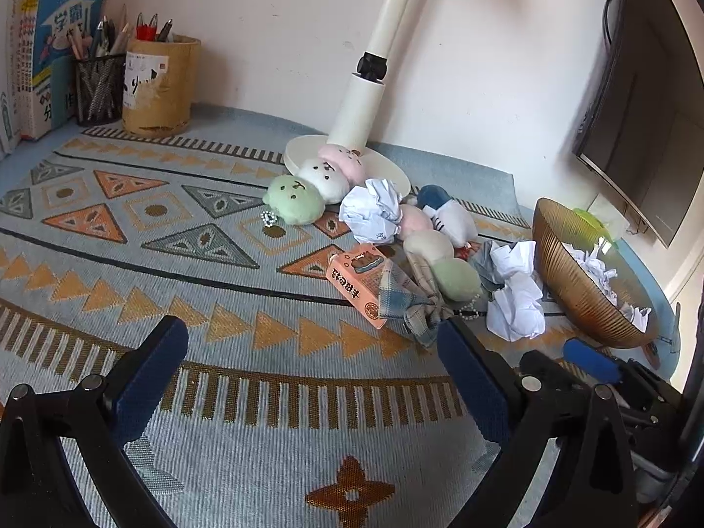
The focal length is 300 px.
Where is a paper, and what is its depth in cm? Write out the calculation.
Location: (371, 208)
Edges: (340, 208), (401, 213)
Size in pixels = √((401 - 340)² + (213 - 208)²) = 61 px
True size ≈ 5.0 cm
Distance from the camera = focal length × true size / size in pixels = 300 × 5.0 / 61 = 24.6 cm
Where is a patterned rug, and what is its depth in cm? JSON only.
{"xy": [298, 420], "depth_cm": 13.1}
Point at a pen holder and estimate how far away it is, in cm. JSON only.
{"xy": [99, 76], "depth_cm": 28.8}
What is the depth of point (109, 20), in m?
0.279
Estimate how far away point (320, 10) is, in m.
0.320
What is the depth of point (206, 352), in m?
0.147
